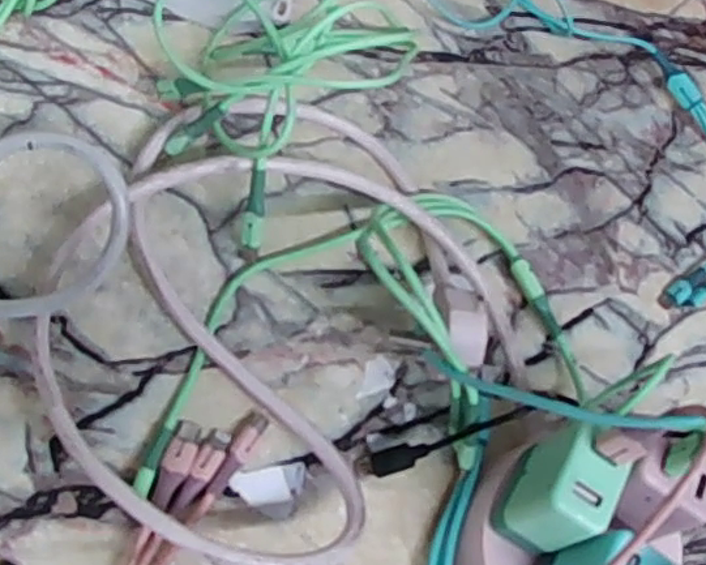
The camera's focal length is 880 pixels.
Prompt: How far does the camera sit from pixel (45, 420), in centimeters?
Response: 30 centimeters

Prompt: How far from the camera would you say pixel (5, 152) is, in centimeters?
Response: 33 centimeters

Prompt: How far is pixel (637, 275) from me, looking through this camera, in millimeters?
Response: 441 millimeters

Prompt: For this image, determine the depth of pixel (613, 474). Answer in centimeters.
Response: 30 centimeters

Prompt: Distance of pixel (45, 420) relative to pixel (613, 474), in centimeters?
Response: 20 centimeters

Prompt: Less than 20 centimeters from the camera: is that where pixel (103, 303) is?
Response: no

